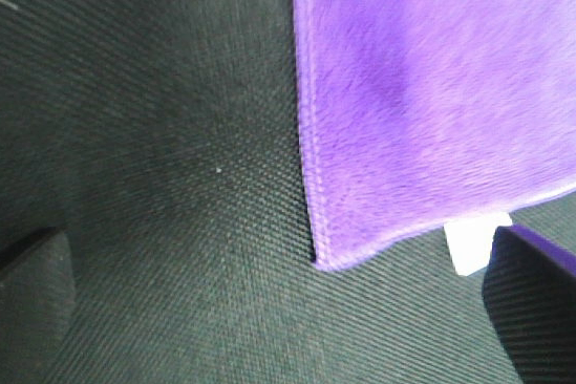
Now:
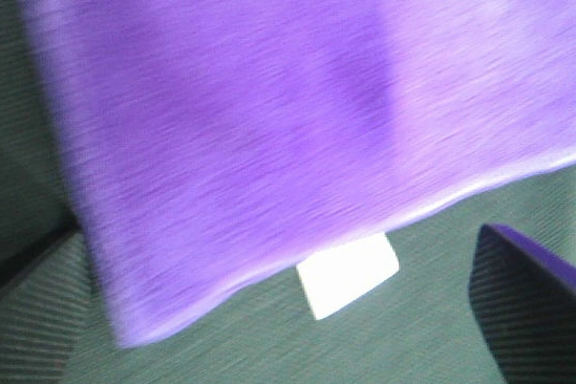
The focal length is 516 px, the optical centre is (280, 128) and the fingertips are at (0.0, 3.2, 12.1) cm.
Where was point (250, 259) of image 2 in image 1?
[411, 214]
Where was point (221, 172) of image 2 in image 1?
[397, 139]
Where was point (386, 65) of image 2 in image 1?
[529, 63]
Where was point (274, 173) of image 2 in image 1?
[436, 145]
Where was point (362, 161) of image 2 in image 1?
[504, 144]
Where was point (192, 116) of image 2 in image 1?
[382, 91]
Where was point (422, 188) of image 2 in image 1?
[550, 173]
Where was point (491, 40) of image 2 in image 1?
out of view
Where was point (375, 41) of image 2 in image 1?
[523, 42]
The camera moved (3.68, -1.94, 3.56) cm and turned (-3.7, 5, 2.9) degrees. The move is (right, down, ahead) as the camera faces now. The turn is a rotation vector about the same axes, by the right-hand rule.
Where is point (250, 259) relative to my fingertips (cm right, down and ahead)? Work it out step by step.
Match in image 1: (411, 214)
Lens distortion: small
Corrected for the turn = (411, 214) rotated by (3.7, -5, -2.9) degrees = (366, 173)
Disparity in x = 366 - 250 = 116 px
Pixels from centre = 366 - 280 = 86 px
Depth = (focal length * move right - pixels from centre * move ahead) / disparity = (516 * 3.68 - 86 * 3.56) / 116 = (1898.88 - 306.16) / 116 = 1592.72 / 116 = 13.7 cm
Right of the camera = (x - centre x) * depth / focal length = (250 - 280) * 13.7 / 516 = -0.8 cm
Down from the camera = (y - centre y) * depth / focal length = (259 - 128) * 13.7 / 516 = 3.5 cm
Offset = (right, down, depth) - fingertips = (-0.8, 3.5, 13.7) - (0.0, 3.2, 12.1) = (-0.8, 0.3, 1.6) cm
Between the fingers? maybe
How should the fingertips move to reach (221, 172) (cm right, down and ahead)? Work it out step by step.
Match in image 1: (397, 139)
Lens distortion: small
Corrected for the turn = (397, 139) rotated by (3.7, -5, -2.9) degrees = (350, 101)
Disparity in x = 350 - 221 = 129 px
Pixels from centre = 350 - 280 = 70 px
Depth = (focal length * move right - pixels from centre * move ahead) / disparity = (516 * 3.68 - 70 * 3.56) / 129 = (1898.88 - 249.2) / 129 = 1649.68 / 129 = 12.8 cm
Right of the camera = (x - centre x) * depth / focal length = (221 - 280) * 12.8 / 516 = -1.5 cm
Down from the camera = (y - centre y) * depth / focal length = (172 - 128) * 12.8 / 516 = 1.1 cm
Offset = (right, down, depth) - fingertips = (-1.5, 1.1, 12.8) - (0.0, 3.2, 12.1) = (-1.5, -2.1, 0.7) cm
Between the fingers? maybe
